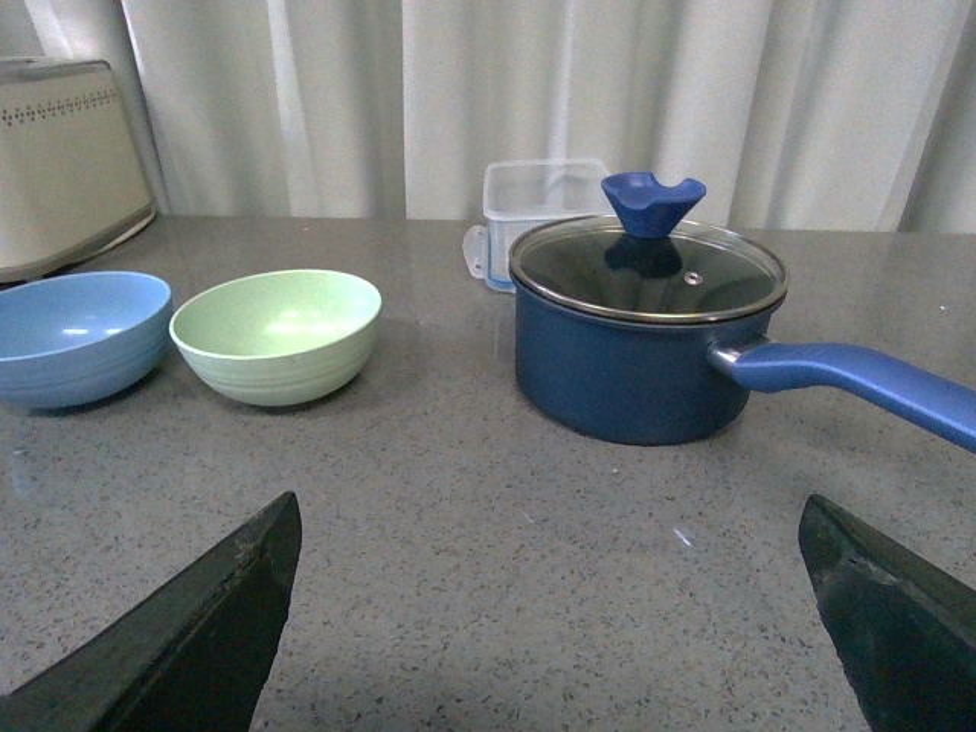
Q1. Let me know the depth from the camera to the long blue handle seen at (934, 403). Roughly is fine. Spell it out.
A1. Twenty-four centimetres.

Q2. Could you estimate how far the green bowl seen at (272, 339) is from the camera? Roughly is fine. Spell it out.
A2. Forty-five centimetres.

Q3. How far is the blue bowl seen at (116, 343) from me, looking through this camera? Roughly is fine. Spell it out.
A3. Thirty-seven centimetres.

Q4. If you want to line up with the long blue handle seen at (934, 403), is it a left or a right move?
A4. Right.

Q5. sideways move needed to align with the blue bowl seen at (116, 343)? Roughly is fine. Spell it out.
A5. Left: twenty-four centimetres.

